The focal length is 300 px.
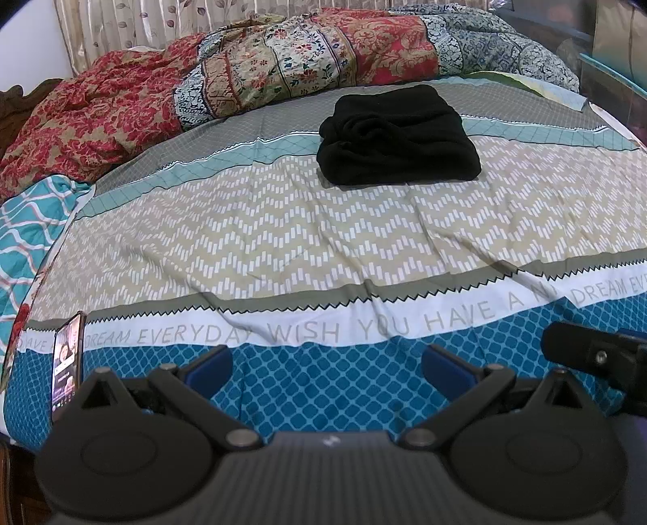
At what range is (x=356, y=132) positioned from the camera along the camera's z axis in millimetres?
333

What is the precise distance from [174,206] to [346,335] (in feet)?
1.13

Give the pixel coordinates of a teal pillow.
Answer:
[28, 226]

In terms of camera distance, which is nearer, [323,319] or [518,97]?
[323,319]

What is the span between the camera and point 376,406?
0.20m

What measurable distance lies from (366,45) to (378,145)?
1.356 feet

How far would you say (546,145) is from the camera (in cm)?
39.3

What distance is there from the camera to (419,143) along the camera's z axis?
13.59 inches

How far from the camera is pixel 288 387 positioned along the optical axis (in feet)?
0.73

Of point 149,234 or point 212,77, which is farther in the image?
point 212,77

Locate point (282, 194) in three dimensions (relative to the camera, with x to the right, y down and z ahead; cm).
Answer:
(-6.5, -11.0, 38.4)

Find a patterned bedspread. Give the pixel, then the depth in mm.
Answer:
[283, 242], 326 mm

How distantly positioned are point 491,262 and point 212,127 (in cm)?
62.1

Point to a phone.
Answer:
[68,364]

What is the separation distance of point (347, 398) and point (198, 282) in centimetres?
18.8

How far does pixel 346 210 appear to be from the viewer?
35.1 cm

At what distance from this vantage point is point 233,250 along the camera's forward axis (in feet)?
1.06

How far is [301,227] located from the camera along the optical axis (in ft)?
1.11

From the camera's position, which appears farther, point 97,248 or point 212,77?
point 212,77

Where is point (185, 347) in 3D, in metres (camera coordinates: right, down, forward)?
(-0.134, 0.065, 0.250)
